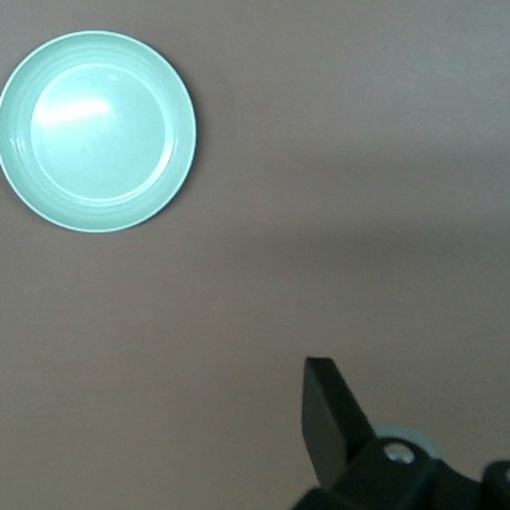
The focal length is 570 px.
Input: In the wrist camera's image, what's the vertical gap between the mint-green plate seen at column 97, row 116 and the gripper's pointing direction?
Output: Up 8.5 cm
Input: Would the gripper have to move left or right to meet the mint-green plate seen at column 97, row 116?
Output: Left
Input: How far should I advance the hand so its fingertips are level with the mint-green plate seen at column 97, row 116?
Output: Roughly 42.0 cm
